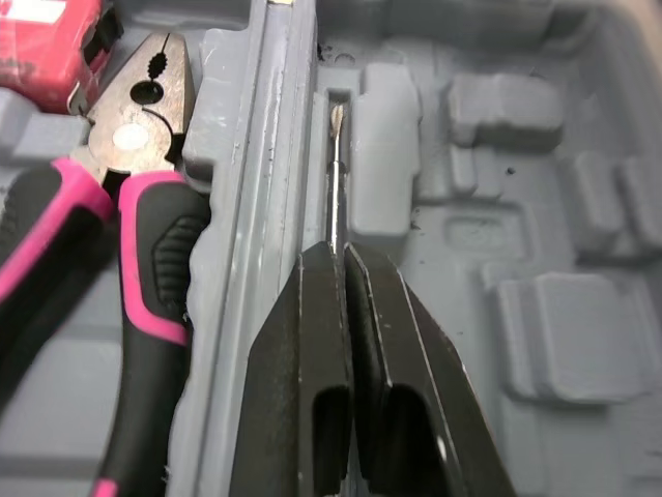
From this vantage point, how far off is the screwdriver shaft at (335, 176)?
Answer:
4.5in, roughly.
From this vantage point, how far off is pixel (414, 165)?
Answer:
4.4in, roughly.
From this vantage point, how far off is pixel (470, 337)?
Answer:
4.2in, roughly.
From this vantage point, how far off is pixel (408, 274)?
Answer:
4.5in, roughly.
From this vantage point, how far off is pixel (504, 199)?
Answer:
4.9in, roughly.
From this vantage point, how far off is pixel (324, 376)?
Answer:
2.3in, roughly.
